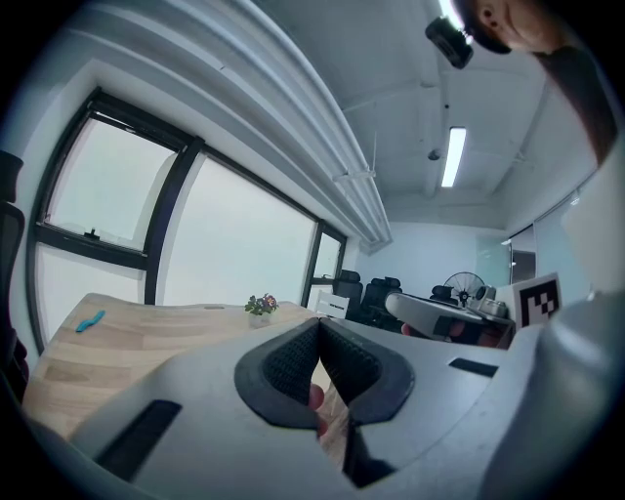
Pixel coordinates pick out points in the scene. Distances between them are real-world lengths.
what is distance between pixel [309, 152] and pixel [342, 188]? That's roughly 2 ft.
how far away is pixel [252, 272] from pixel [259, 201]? Estimated: 2 ft.
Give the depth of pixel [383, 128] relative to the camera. Depth: 6 ft.
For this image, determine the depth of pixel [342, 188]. Around 5 ft.
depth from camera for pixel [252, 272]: Around 4 ft.
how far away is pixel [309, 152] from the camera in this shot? Pixel [309, 152] sits about 4 ft away.
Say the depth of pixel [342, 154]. Roughly 4 ft from the viewpoint.
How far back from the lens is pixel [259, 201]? That's 4 ft.
